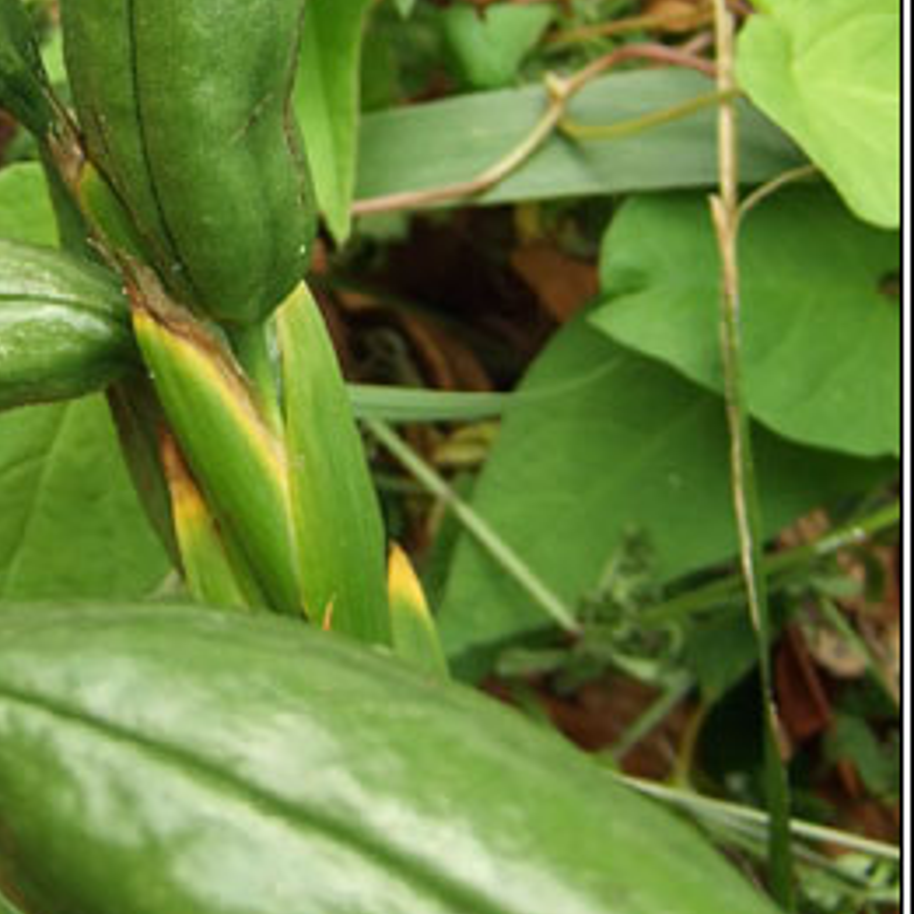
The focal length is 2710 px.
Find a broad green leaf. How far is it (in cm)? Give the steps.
Pixel: (614, 485)
Endpoints: (453, 555), (873, 464)
Size in pixels = √((873 − 453)² + (555 − 464)²) = 430 px
True size ≈ 3.9 cm
Depth = focal length × true size / size in pixels = 2710 × 3.9 / 430 = 24.6 cm
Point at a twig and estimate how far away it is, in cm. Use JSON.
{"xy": [747, 453], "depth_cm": 22.2}
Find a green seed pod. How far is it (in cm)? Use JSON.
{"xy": [383, 912], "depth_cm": 14.5}
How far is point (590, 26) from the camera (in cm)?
26.3
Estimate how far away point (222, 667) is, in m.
0.150
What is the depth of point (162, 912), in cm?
14.5
